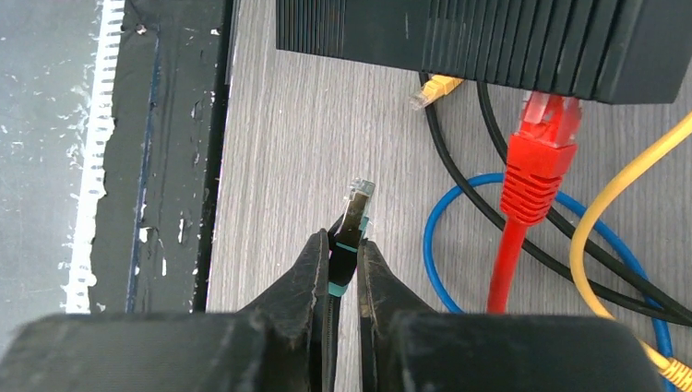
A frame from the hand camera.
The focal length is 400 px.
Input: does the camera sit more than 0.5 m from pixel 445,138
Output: nope
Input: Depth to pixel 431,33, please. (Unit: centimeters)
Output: 10.2 cm
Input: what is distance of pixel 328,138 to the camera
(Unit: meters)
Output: 0.294 m
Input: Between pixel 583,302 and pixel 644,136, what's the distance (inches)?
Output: 4.2 in
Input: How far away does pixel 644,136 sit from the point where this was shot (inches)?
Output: 9.2 in
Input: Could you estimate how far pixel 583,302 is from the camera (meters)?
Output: 0.234 m
